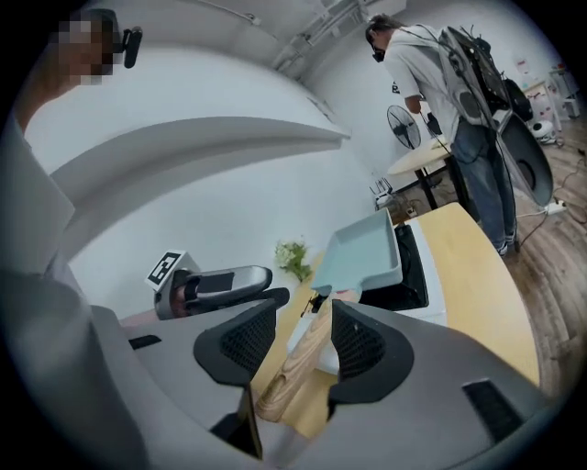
Query: Check: the stove at (x=413, y=267) nearer than 40 cm to camera?
Result: yes
Query: Point (x=205, y=261) or point (x=308, y=318): which one is farther away from the camera?
Result: point (x=205, y=261)
Query: whether point (x=266, y=197) is farther from the viewer than point (x=208, y=207)
Result: yes
